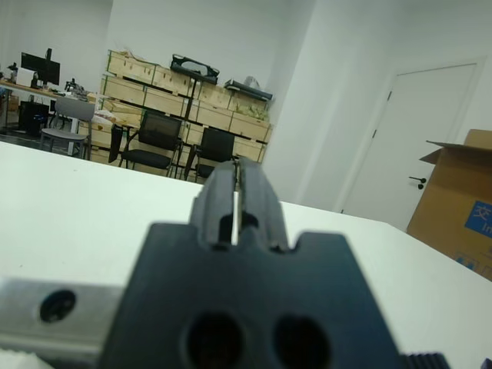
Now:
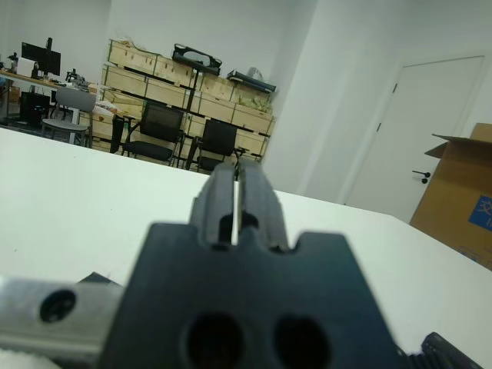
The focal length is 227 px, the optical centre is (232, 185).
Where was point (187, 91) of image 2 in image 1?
[186, 100]
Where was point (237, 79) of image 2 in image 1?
[235, 88]
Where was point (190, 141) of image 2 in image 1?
[188, 148]
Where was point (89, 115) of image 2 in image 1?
[88, 124]
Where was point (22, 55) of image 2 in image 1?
[22, 65]
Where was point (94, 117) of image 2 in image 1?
[93, 126]
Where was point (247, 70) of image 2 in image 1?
[244, 79]
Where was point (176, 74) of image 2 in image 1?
[174, 84]
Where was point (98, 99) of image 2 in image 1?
[96, 108]
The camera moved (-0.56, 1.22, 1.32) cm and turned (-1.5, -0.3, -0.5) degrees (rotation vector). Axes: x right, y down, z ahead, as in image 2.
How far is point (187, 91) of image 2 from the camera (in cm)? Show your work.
In image 1: (186, 100)
Lens distortion: small
With the camera's turn undone = (186, 100) rotated by (1.5, 0.3, 0.5) degrees = (188, 93)
Shift in y = 93 - 91 = 2 px, too small to triangulate
Depth by eye ≈ 262.9 cm
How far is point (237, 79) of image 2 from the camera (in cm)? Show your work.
In image 1: (235, 88)
Lens distortion: small
With the camera's turn undone = (235, 88) rotated by (1.5, 0.3, 0.5) degrees = (237, 81)
Shift in y = 81 - 79 = 2 px, too small to triangulate
Depth by eye ≈ 264.6 cm
